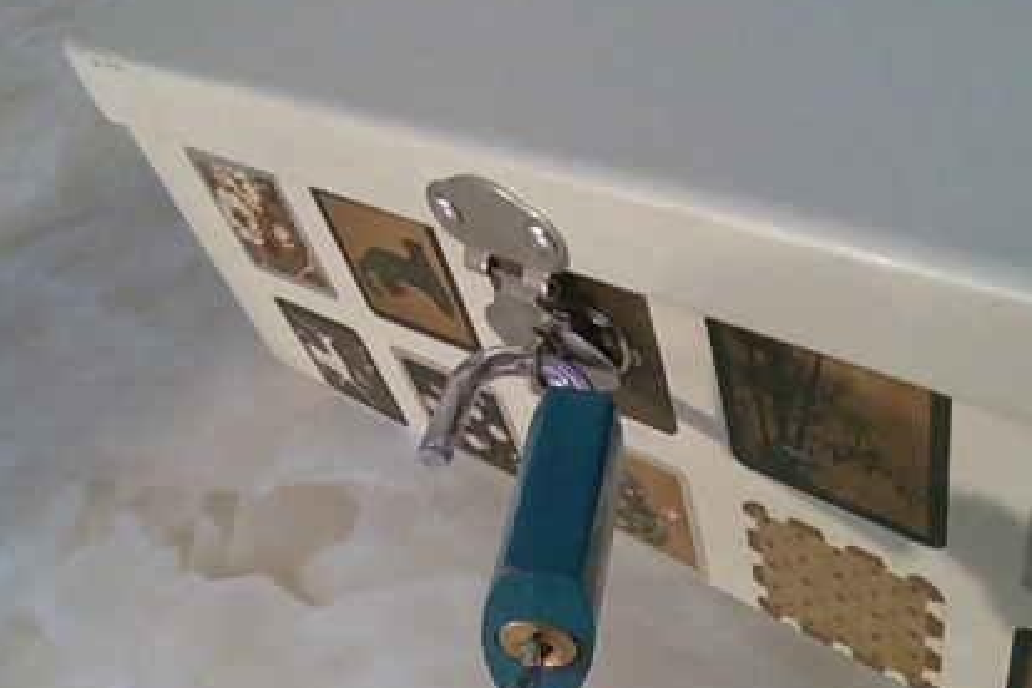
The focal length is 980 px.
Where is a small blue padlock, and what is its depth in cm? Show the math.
Location: (547, 589)
Edge pixels: (503, 537), (606, 554)
Size in pixels = √((606 - 503)² + (554 - 537)²) = 104 px
Real size ≈ 1.0 cm
Depth = focal length · real size / size in pixels = 980 · 1.0 / 104 = 9.4 cm
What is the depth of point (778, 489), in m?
0.125
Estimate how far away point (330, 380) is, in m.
0.211
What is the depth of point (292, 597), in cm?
18.6
